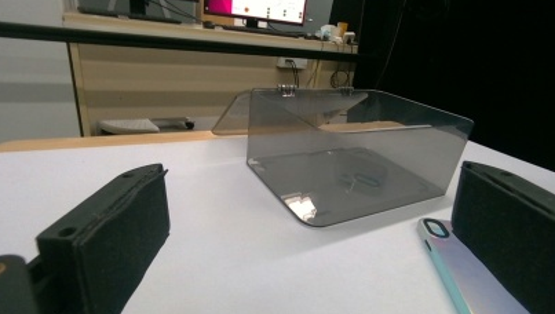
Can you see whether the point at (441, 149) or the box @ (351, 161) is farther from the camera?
the point at (441, 149)
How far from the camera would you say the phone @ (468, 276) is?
10 in
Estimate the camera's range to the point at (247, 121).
18 in
